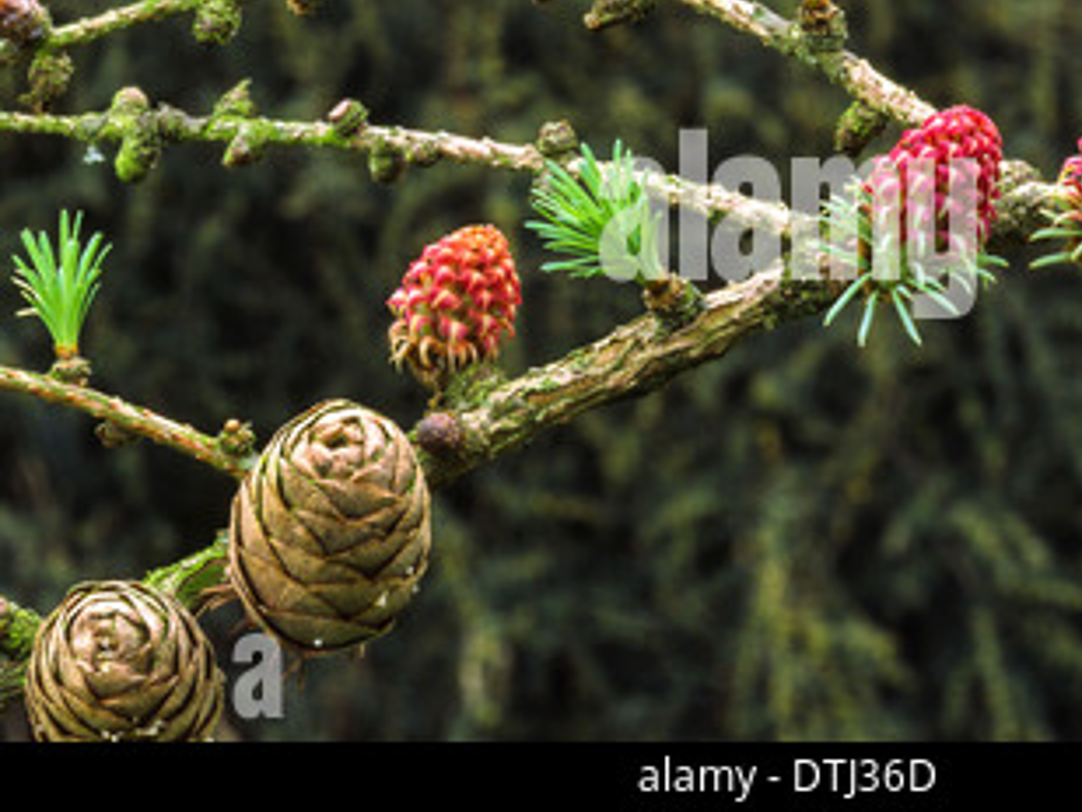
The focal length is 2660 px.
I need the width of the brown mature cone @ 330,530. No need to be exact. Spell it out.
twenty-three millimetres

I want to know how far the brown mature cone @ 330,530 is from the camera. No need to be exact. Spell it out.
three hundred five millimetres

